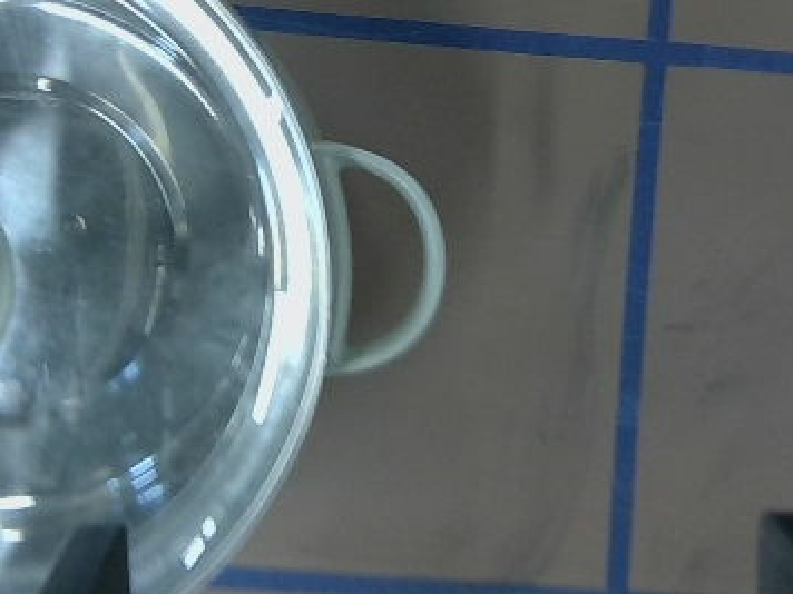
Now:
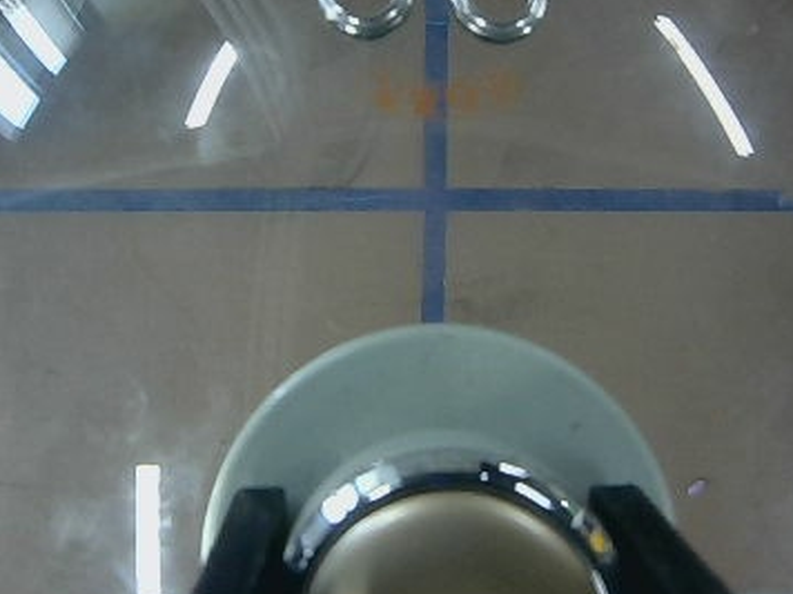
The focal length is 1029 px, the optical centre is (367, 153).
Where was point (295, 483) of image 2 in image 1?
out of view
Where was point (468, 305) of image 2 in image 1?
out of view
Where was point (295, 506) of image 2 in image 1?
out of view
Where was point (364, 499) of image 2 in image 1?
out of view
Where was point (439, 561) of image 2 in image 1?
out of view
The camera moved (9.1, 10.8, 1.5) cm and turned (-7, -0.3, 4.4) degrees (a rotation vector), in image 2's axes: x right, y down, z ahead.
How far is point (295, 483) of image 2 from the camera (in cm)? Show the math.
Match in image 1: out of view, so can't triangulate
Depth by eye ~ 14.9 cm
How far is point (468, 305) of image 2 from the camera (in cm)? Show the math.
Match in image 1: out of view, so can't triangulate
Depth by eye ~ 44.5 cm
